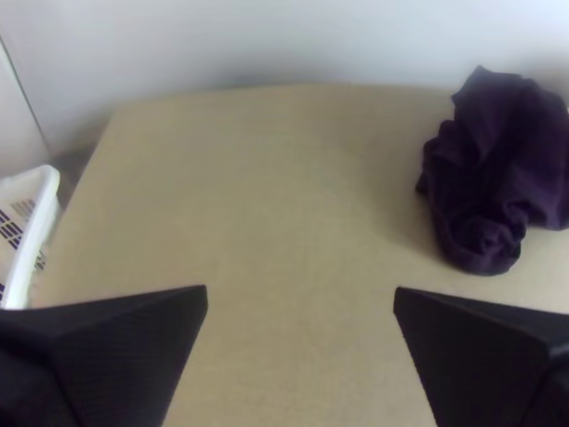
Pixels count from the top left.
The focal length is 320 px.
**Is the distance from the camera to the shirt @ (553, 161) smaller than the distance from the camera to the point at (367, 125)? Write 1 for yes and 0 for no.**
1

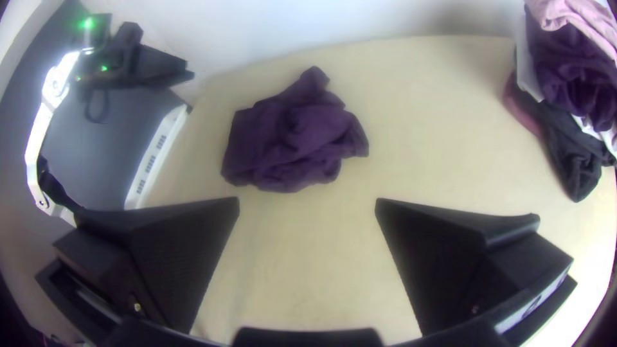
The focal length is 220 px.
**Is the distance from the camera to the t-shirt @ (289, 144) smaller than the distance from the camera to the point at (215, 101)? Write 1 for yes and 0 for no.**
1

